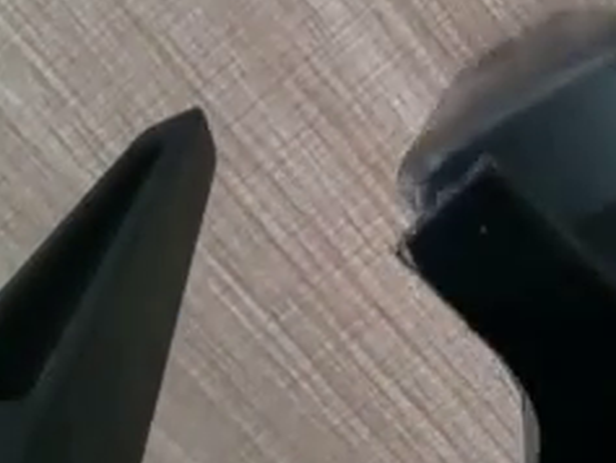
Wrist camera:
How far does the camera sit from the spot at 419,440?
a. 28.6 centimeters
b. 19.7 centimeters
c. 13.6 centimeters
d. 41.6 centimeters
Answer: b
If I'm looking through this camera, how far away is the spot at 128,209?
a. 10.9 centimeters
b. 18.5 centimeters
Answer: a
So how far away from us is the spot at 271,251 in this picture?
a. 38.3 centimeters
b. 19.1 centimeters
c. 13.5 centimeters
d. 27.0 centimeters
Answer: b
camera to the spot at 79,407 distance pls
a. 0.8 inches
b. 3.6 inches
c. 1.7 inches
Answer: b
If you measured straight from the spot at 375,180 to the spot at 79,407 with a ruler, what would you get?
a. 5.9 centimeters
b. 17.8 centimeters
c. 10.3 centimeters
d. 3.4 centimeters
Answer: c
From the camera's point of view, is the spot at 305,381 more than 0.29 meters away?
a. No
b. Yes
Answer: a
